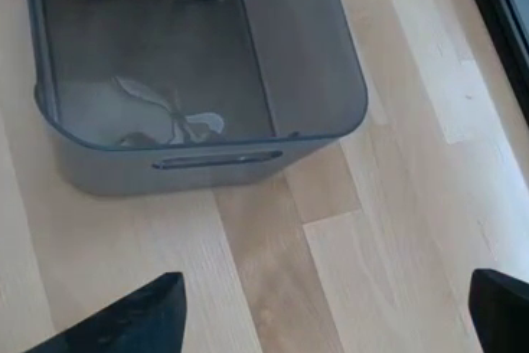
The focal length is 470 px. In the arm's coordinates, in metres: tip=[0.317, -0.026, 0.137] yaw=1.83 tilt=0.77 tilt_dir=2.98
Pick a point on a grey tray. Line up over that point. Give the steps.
Grey tray: at (199, 88)
Where the gripper would land: (193, 343)
Error right in the image ≈ -0.007 m
Error up in the image ≈ 0.142 m
Image right, in the arm's axes = (cos(yaw), sin(yaw)) = (cos(1.83), sin(1.83)) = (-0.256, 0.967)
Image up, in the arm's axes = (-sin(yaw), cos(yaw)) = (-0.967, -0.256)
Move = error right × image right + error up × image up = -0.007 × (-0.256, 0.967) + 0.142 × (-0.967, -0.256) = (-0.136, -0.043) m
New position = tip + move = (0.317, -0.026) + (-0.136, -0.043) = (0.181, -0.069) m
Distance to move = √((-0.136)² + (-0.043)²) = 0.143 m
Already lined up (within 0.02 m)? 0.143 ≥ 0.02, so no
